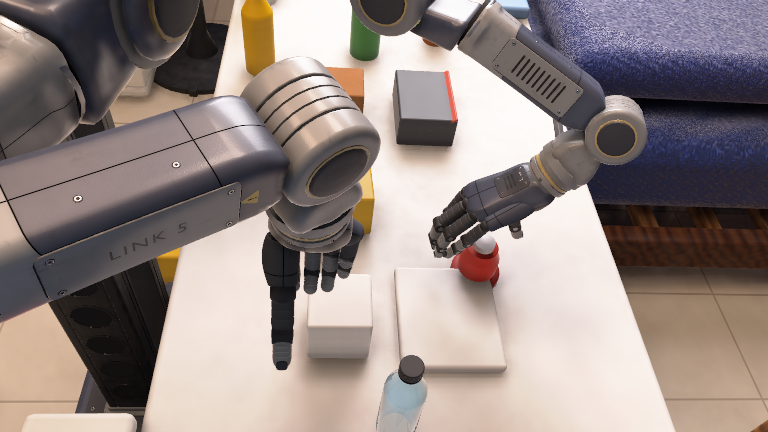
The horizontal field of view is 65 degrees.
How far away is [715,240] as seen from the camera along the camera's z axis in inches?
65.82

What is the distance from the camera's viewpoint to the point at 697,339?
5.635 ft

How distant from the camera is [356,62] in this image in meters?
1.211

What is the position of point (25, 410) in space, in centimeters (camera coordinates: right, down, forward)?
(-83.5, 45.3, 141.5)

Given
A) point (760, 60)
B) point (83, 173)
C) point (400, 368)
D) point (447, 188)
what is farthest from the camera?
point (760, 60)

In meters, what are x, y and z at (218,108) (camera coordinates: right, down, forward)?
(-0.088, -0.057, 0.321)

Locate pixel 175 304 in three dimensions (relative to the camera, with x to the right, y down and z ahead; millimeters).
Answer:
(-280, 119, 817)

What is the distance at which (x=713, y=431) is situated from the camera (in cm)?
154.1

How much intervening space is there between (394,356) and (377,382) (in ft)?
0.143

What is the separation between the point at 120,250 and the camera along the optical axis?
29.1 centimetres

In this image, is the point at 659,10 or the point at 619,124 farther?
the point at 659,10

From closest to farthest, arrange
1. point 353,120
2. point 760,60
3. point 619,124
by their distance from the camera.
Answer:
point 353,120
point 619,124
point 760,60

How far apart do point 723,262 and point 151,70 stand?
1984mm

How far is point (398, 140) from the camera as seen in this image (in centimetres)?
105.5

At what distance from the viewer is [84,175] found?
0.279 m

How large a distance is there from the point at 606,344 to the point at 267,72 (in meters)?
0.673

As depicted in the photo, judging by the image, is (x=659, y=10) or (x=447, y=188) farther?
(x=659, y=10)

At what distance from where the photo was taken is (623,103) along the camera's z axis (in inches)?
26.81

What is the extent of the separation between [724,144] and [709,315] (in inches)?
21.88

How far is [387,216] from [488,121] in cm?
31.2

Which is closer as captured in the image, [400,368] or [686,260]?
[400,368]

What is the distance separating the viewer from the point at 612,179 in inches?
59.97

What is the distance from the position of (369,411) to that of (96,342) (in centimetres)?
50.5
